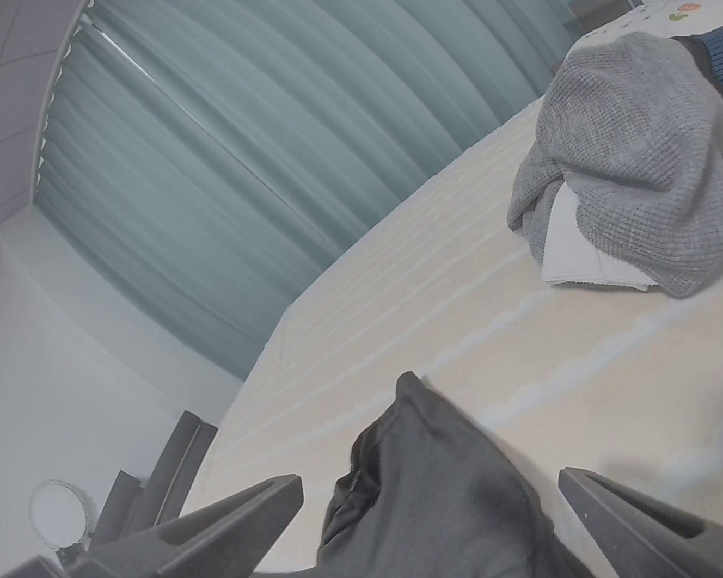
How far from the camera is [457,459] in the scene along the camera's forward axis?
0.14 metres

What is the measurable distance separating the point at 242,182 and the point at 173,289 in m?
1.01

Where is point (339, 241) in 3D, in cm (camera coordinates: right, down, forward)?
(-11.3, -24.4, 149.1)

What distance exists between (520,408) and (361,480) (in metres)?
0.12

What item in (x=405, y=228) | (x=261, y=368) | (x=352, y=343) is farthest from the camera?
(x=261, y=368)

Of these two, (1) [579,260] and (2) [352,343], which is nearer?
(1) [579,260]

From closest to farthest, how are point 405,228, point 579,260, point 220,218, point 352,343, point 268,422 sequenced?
point 579,260, point 352,343, point 268,422, point 405,228, point 220,218

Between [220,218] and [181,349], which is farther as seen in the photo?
[181,349]

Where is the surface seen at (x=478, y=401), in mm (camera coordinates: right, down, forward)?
(79, 77, 170)

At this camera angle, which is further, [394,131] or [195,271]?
[195,271]

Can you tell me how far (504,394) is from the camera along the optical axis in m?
0.16

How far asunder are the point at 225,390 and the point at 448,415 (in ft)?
8.31

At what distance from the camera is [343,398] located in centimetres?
33.4

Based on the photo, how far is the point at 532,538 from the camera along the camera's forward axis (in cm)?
7.4

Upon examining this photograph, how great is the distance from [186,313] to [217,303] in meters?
0.34

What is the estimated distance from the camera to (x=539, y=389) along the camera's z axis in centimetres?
13.9

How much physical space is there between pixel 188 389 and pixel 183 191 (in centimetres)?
145.2

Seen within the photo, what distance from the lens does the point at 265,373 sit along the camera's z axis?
0.85 meters

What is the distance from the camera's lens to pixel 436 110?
1.10 meters

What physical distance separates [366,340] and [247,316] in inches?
69.00

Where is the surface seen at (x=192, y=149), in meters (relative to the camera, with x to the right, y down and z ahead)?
(-0.909, -0.744, 1.374)

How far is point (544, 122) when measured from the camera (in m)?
0.18

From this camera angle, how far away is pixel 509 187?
0.39 metres
